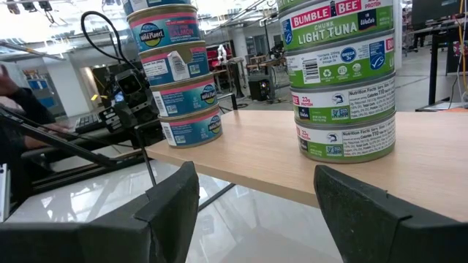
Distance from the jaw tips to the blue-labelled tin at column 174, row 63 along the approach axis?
191 mm.
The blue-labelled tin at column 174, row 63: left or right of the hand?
Left.
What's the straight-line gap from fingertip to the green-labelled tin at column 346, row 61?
112 mm.
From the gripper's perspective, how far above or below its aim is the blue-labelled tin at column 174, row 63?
Up by 35 mm.
